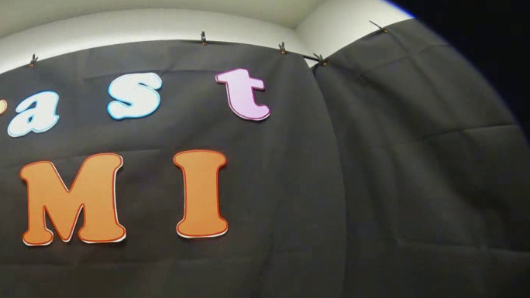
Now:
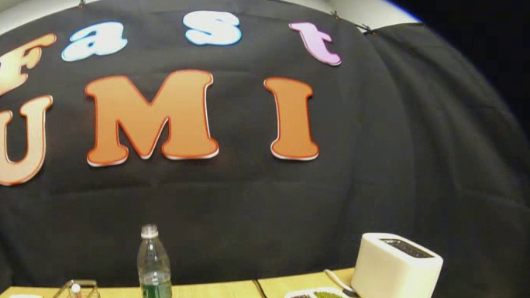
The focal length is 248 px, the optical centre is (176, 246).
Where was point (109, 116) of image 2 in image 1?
[37, 201]
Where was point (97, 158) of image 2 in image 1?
[30, 239]
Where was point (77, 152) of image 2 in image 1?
[16, 230]
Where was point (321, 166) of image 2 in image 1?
[230, 240]
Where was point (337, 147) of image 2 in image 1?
[251, 217]
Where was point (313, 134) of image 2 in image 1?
[222, 208]
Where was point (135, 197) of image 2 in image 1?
[60, 273]
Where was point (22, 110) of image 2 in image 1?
out of view
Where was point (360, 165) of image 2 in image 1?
[280, 231]
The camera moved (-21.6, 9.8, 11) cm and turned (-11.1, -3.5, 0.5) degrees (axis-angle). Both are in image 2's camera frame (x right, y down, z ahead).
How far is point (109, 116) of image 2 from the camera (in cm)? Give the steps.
In image 1: (37, 201)
Lens distortion: too large to triangulate
Depth by eye ~ 55.7 cm
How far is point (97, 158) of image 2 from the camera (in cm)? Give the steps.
In image 1: (30, 239)
Lens distortion: too large to triangulate
Depth by eye ~ 59.4 cm
